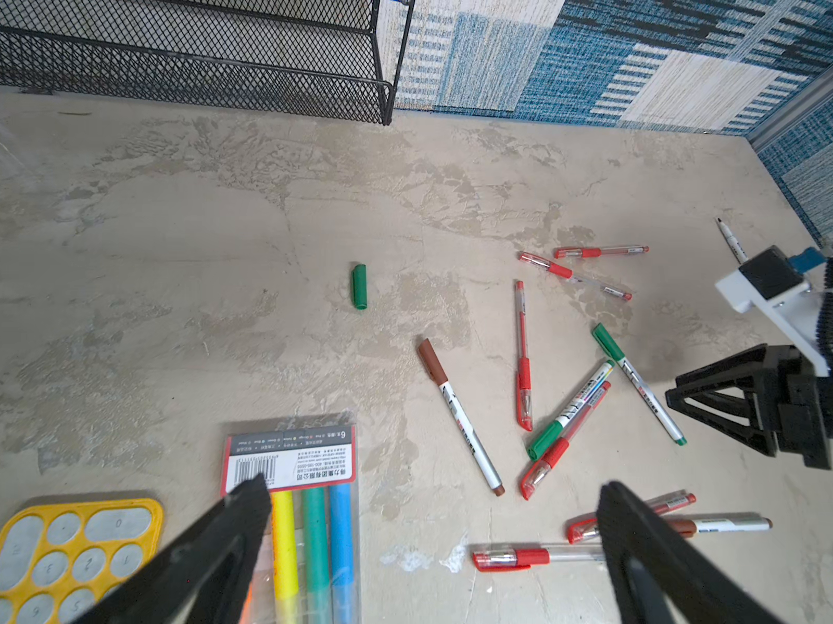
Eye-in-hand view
With respect to the fingers, the green pen cap at <360, 284> is located on the left.
Counting only the direction the gripper points, the green pen cap at <360, 284> is ahead of the jaw tips by 24.5 centimeters.
